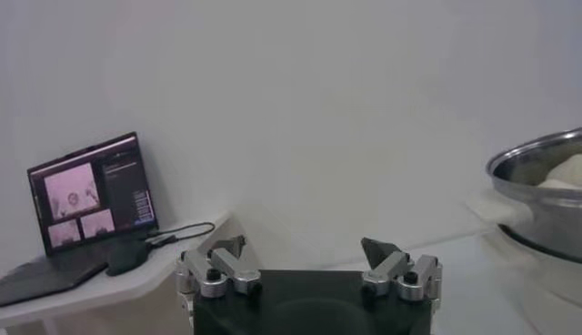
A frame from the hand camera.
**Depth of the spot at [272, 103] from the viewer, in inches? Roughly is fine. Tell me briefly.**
The camera sees the spot at [272, 103] at a depth of 28in.

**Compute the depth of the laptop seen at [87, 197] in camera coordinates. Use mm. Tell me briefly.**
The depth of the laptop seen at [87, 197] is 778mm.

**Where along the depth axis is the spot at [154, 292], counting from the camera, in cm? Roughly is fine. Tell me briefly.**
The z-distance from the camera to the spot at [154, 292] is 83cm.

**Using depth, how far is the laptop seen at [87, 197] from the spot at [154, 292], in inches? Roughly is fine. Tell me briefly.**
The Euclidean distance from the laptop seen at [87, 197] to the spot at [154, 292] measures 12in.

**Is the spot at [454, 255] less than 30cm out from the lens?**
no

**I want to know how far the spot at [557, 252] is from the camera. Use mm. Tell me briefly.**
The spot at [557, 252] sits 299mm from the camera.

